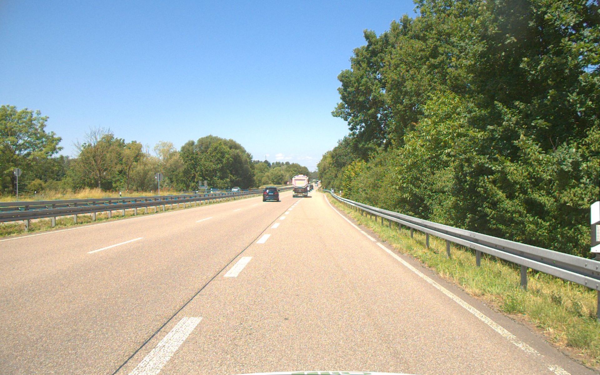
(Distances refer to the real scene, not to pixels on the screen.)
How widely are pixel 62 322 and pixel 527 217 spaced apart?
28.6ft

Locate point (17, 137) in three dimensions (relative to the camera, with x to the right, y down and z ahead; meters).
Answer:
(-31.10, -4.85, 54.53)

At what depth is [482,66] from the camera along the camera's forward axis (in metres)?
11.5

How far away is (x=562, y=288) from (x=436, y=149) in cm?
1210

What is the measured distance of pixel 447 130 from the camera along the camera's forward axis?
1837cm

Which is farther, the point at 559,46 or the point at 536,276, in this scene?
the point at 559,46

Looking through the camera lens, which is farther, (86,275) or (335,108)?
(335,108)

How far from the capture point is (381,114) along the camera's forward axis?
36970 millimetres

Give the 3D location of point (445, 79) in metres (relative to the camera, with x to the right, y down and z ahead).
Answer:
(6.75, -4.79, 24.23)

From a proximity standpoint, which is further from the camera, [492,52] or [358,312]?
[492,52]

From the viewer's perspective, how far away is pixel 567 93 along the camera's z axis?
34.5ft

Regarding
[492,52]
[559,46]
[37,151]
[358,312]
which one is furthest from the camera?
[37,151]

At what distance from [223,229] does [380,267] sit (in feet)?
34.7

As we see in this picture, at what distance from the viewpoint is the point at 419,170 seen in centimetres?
2052

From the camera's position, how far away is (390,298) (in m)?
7.33

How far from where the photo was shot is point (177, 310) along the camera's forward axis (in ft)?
21.4

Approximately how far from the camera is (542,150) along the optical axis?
37.1ft

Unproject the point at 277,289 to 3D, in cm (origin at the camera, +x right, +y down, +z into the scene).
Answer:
(-43, 158, 794)

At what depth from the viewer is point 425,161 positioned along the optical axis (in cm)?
2055

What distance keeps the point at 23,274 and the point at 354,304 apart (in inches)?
244

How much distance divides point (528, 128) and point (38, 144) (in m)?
53.4

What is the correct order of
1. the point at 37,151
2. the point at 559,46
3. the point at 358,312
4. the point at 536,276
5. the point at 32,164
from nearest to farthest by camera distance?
the point at 358,312 < the point at 536,276 < the point at 559,46 < the point at 32,164 < the point at 37,151

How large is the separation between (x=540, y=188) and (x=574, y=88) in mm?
2107
